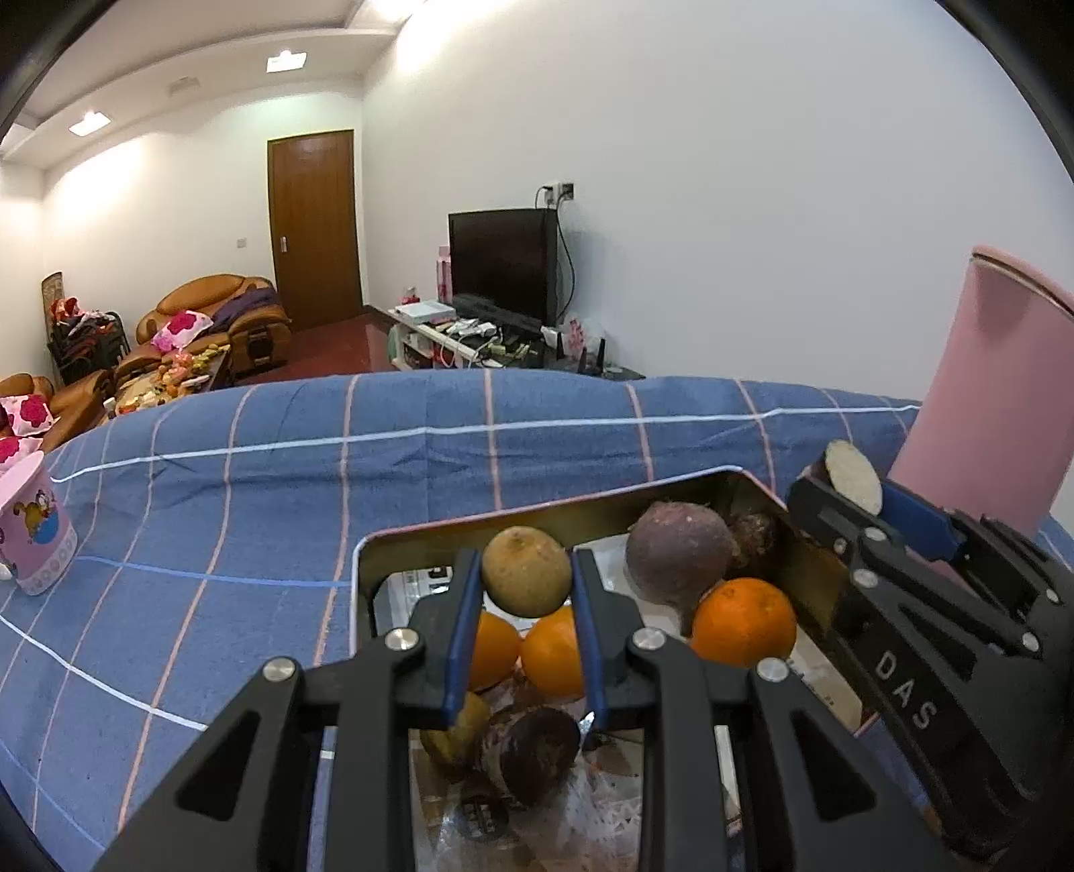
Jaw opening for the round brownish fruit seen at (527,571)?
about 2.4cm
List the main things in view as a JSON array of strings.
["black gripper with blue-lined fingers", "second black gripper marked DAS", "round tan fruit or vegetable", "orange fruits", "purple round fruit or vegetable", "rectangular metal tin", "blue checked cloth", "pink cups", "television", "wooden door", "brown sofas", "pink and white cushions"]
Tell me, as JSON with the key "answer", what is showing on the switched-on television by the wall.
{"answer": "The television is not showing anything; its screen is dark."}
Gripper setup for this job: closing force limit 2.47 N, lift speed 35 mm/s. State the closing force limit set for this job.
The closing force limit is 2.47 N.
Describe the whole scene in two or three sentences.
A black gripper with blue-lined fingers holds a round tan item above a metal tin of oranges and other produce, while a second gripper holds a pale-faced piece at the right. The tin rests on a blue checked cloth with pink cups on either side. Behind it is a living room with white walls, a television, brown sofas and a wooden door.
